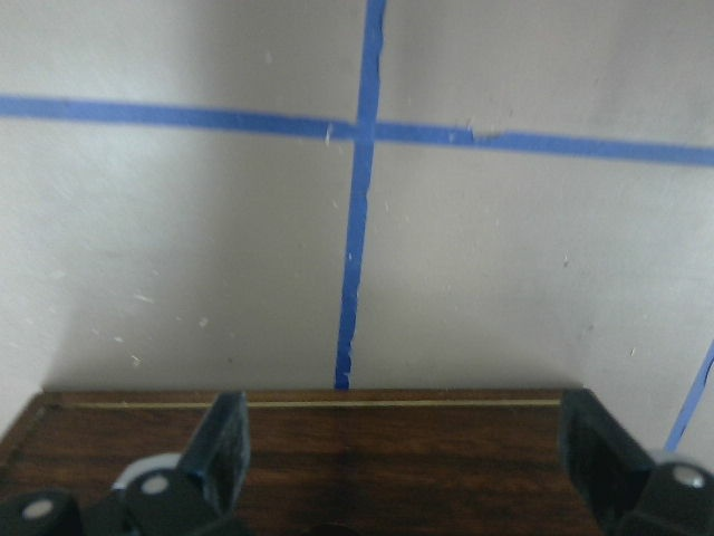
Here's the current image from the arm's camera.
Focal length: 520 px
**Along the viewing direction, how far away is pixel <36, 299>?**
28.6 cm

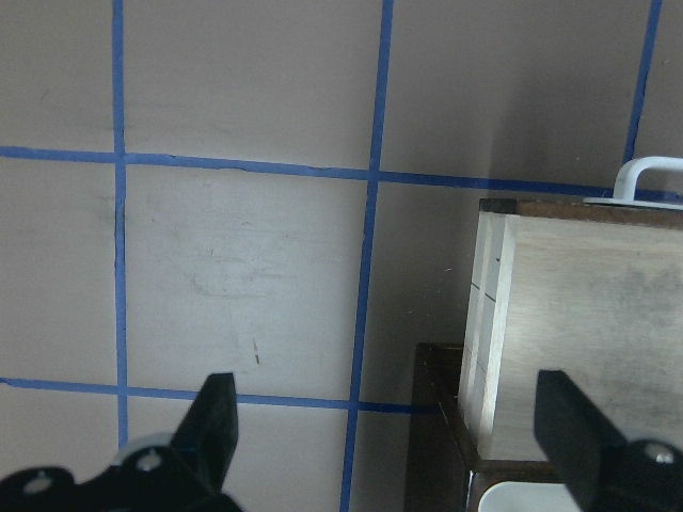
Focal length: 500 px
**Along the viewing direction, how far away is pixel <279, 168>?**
47.2 cm

